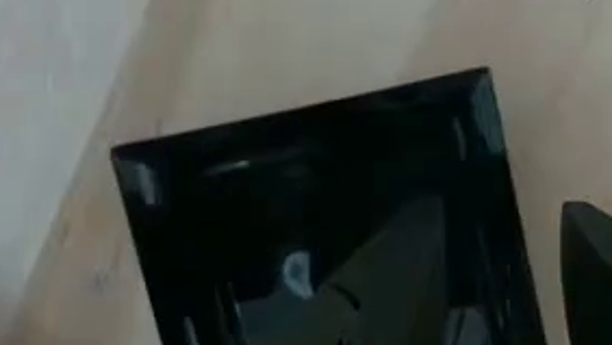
Not the pixel distance, the real one: how far is the spot at pixel (176, 335) from the spot at pixel (502, 72)?
Options: 0.038 m | 0.079 m | 0.018 m
Answer: 0.079 m
Tell me the distance between the spot at pixel (411, 252) and the spot at pixel (241, 213).
Options: 0.028 m | 0.057 m | 0.115 m | 0.014 m
Answer: 0.057 m
How far into the scene is the spot at pixel (411, 252), counting from the camera?
Options: 0.127 m | 0.084 m
Answer: 0.084 m
I'd like the distance from the camera to the spot at pixel (40, 302).
Options: 0.158 m | 0.315 m
Answer: 0.158 m
Estimate depth: the spot at pixel (502, 233).
Options: 0.081 m | 0.203 m | 0.128 m
Answer: 0.128 m
Find the real distance, not the image one, between the spot at pixel (40, 302) and the spot at pixel (183, 341).
Options: 0.036 m | 0.019 m | 0.068 m
Answer: 0.036 m
How far away from the viewer does the spot at pixel (241, 213) sit?
Options: 0.136 m | 0.028 m | 0.047 m | 0.080 m
Answer: 0.136 m
How far away does the spot at pixel (183, 341) sit from the point where this was shot?
Options: 0.141 m | 0.265 m
Answer: 0.141 m
